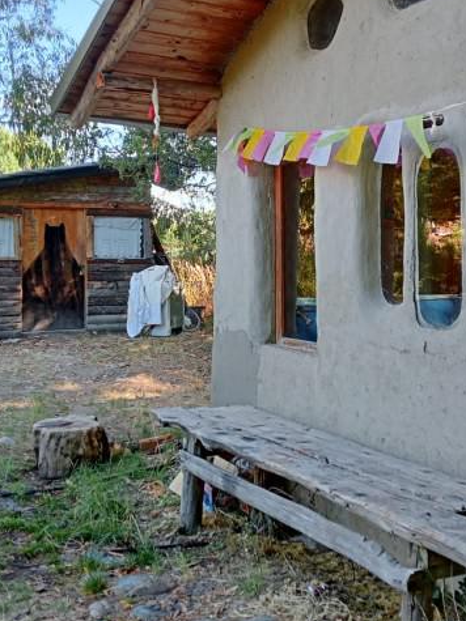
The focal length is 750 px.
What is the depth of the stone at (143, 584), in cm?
373.6
